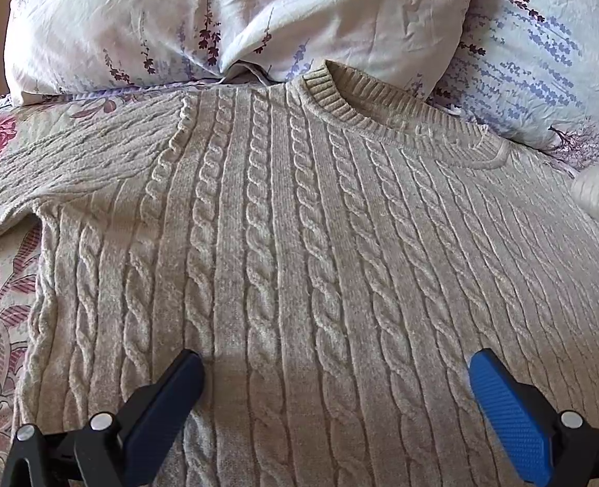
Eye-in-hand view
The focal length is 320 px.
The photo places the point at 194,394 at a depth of 10cm.
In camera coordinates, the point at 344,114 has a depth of 26cm.
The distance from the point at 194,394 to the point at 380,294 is 9cm.
